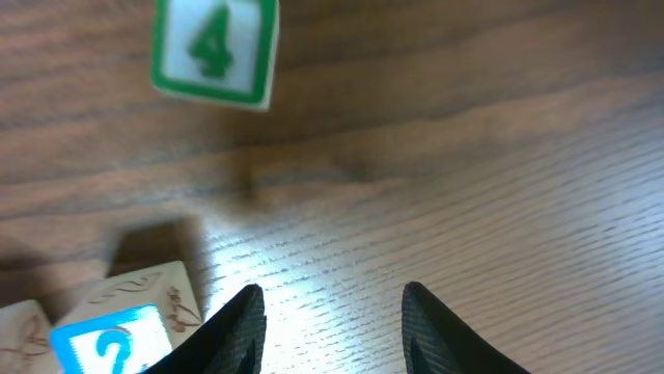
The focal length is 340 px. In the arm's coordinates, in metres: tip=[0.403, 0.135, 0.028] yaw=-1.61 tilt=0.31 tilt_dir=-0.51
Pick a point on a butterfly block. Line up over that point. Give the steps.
Butterfly block: at (26, 352)
Where the gripper would land: (315, 259)
Error right in the image ≈ -0.097 m
Error up in the image ≈ -0.023 m
Image right, in the arm's axes = (cos(yaw), sin(yaw)) = (cos(-1.61), sin(-1.61)) = (-0.039, -0.999)
Image up, in the arm's axes = (-sin(yaw), cos(yaw)) = (0.999, -0.039)
Move = error right × image right + error up × image up = -0.097 × (-0.039, -0.999) + (-0.023) × (0.999, -0.039) = (-0.019, 0.098) m
Goal = tip + move = (0.403, 0.135) + (-0.019, 0.098) = (0.384, 0.233) m
Length of the move = √((-0.019)² + 0.098²) = 0.100 m
Lined up before moving (within 0.02 m)? 0.100 ≥ 0.02, so no
